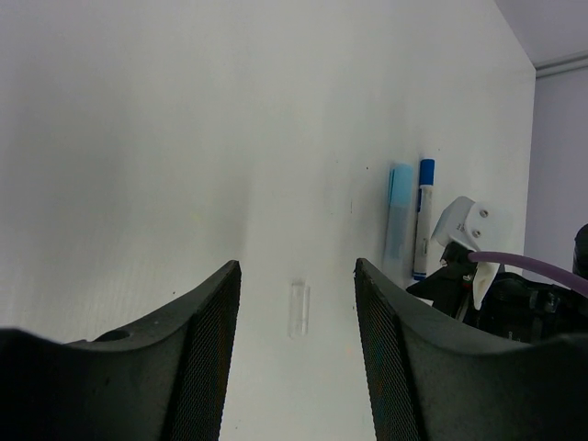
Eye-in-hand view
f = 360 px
Given pixel (393, 338) and pixel (309, 308), the farther one from the lens is pixel (309, 308).
From where the picture was taken, pixel (92, 289) is about 191 mm away.
Between pixel (401, 337) and pixel (231, 137), the one that comes first in depth is pixel (401, 337).
The camera sees pixel (182, 281) at a depth of 227 mm.
The camera depth at pixel (150, 214) is 212 mm.
Between pixel (393, 338) and pixel (150, 214), the distance is 171 mm.
Going straight from pixel (309, 308) to pixel (231, 137) covers 154 mm.
